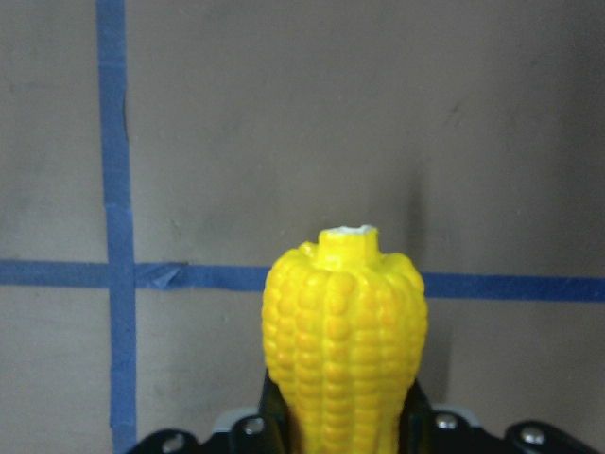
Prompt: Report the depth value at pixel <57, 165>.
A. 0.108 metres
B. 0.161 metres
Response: B

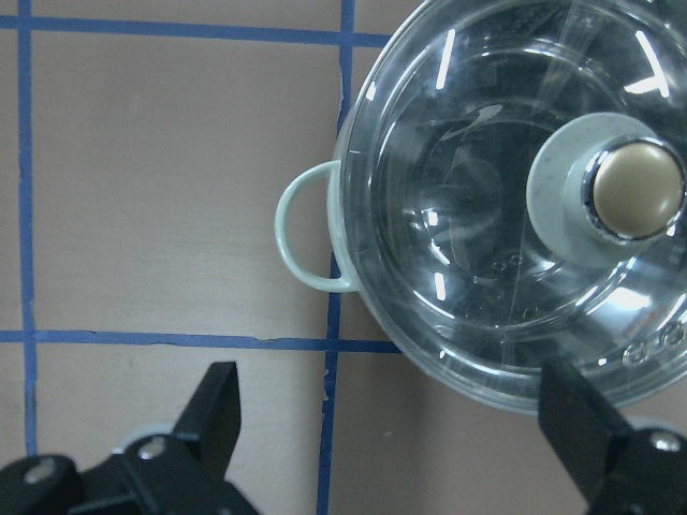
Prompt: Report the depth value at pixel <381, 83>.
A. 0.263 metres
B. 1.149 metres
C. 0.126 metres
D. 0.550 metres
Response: A

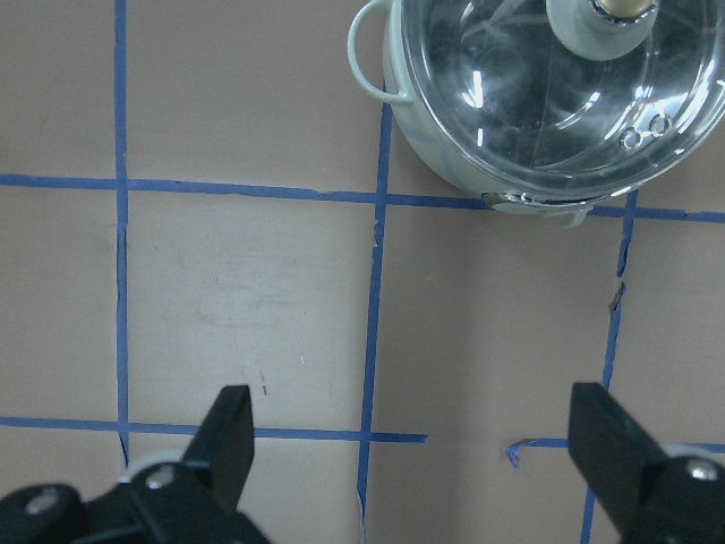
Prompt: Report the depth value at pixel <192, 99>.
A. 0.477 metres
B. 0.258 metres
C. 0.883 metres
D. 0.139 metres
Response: A

